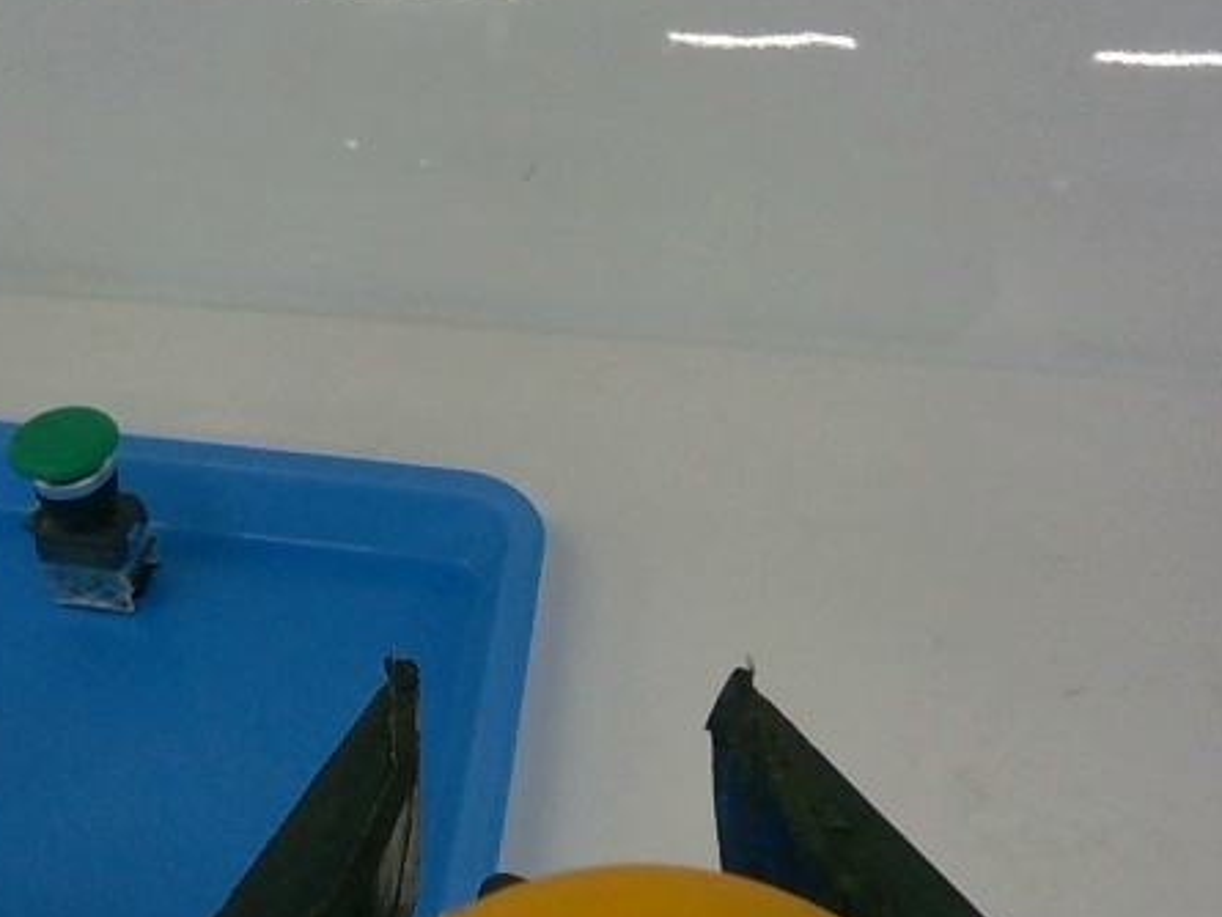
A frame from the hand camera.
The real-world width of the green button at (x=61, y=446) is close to 1.4 in.
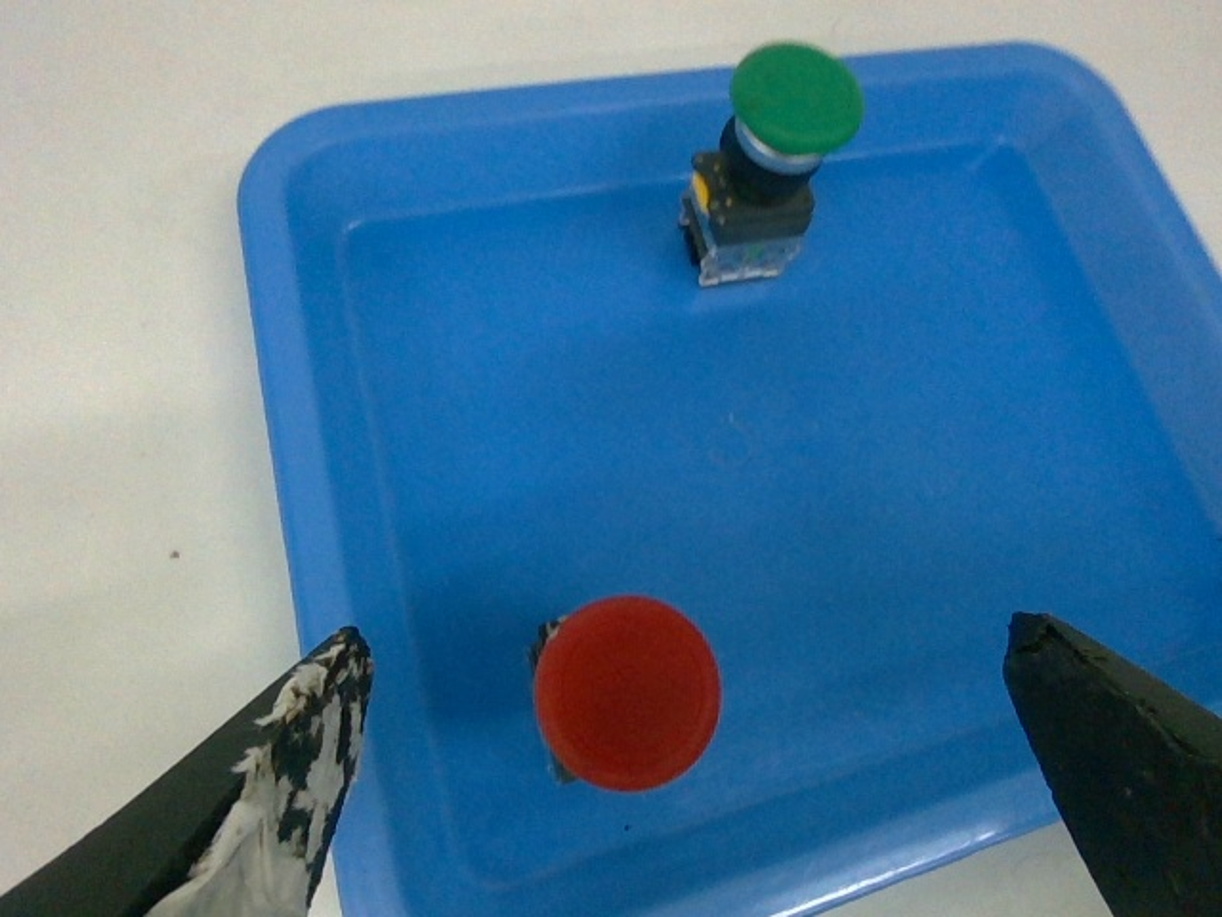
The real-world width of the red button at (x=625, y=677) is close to 1.5 in.
